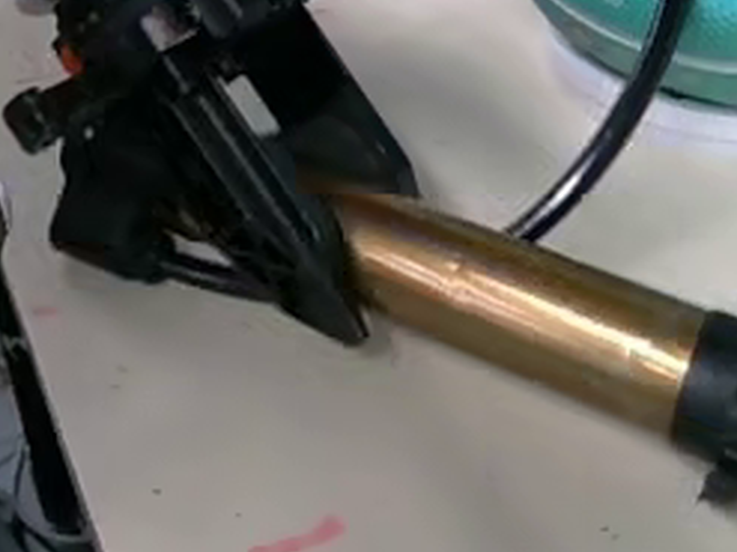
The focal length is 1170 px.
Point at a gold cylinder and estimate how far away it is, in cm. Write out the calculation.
Pixel: (496, 296)
Edge pixels: (348, 243), (685, 373)
Size in the image = √((685 − 348)² + (373 − 243)²) = 361 px
Actual size ≈ 8.1 cm
Distance from the camera = focal length × actual size / size in the image = 1170 × 8.1 / 361 = 26.3 cm
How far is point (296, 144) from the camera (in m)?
0.31
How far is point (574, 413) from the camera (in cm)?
26.3
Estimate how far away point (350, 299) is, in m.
0.28
